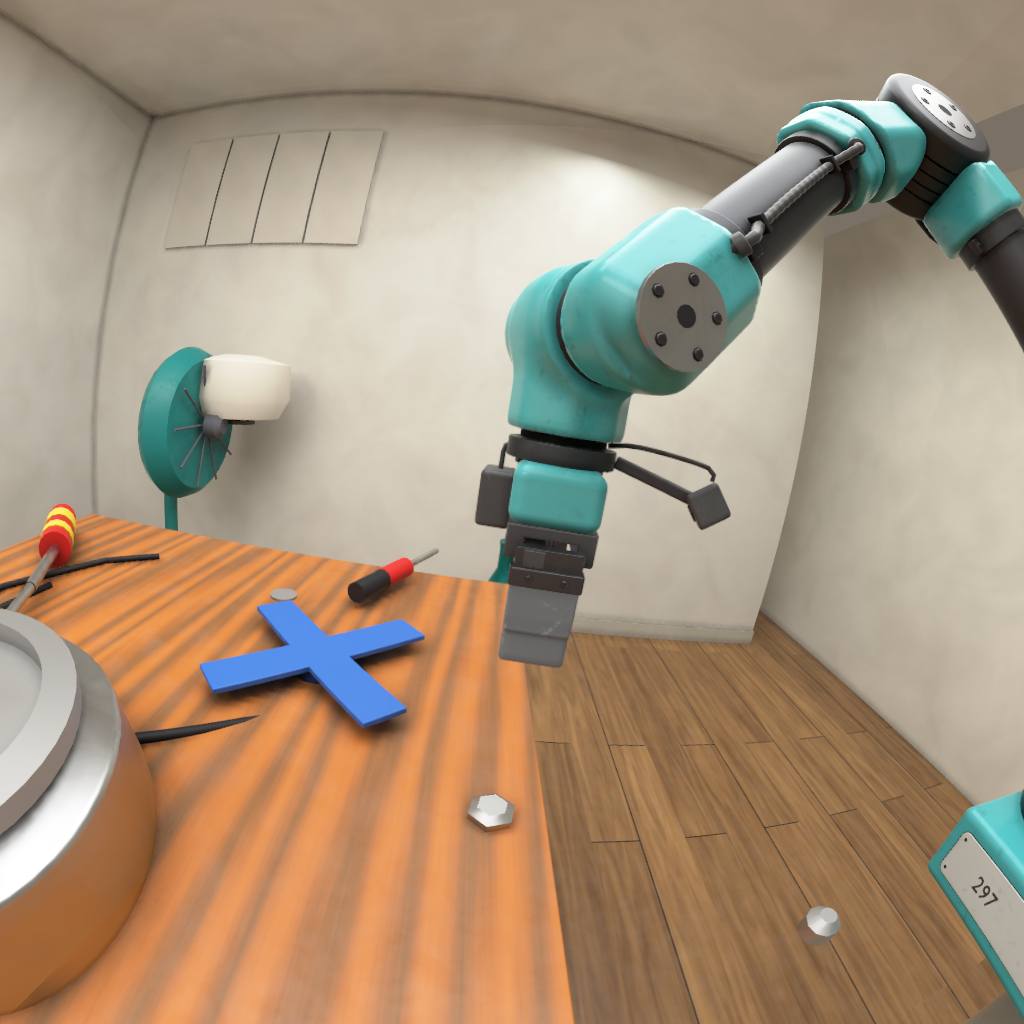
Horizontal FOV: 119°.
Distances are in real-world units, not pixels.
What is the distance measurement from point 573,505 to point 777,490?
2.438 metres

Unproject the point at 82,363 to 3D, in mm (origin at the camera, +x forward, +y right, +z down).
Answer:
(1842, -2297, -794)

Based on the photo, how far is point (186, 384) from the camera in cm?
146.2

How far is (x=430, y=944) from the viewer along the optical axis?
0.780 feet

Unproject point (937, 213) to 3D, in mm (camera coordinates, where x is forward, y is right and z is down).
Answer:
(250, 362, -254)

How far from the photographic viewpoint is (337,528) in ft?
7.366

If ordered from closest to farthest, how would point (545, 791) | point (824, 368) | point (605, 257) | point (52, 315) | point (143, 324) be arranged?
point (605, 257) → point (545, 791) → point (52, 315) → point (143, 324) → point (824, 368)

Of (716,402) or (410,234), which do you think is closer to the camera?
(410,234)

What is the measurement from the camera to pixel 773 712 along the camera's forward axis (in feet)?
5.908

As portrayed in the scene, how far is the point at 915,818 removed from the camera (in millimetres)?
1073

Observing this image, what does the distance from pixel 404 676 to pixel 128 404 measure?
2535 millimetres

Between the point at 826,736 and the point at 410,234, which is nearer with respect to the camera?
the point at 826,736

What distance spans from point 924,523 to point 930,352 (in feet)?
2.709

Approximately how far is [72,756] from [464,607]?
63.3cm

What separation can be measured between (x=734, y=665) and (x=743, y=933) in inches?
61.47

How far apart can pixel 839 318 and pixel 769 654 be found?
2055mm

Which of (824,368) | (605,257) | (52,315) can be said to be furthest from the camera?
(824,368)

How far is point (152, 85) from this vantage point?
52.25 inches

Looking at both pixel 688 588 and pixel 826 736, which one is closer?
pixel 826 736

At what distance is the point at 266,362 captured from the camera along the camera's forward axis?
1.657 metres

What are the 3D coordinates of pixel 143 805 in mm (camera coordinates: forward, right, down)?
(249, -276, 220)

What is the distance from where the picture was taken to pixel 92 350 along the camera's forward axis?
1.898 meters

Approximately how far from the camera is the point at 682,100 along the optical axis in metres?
1.543
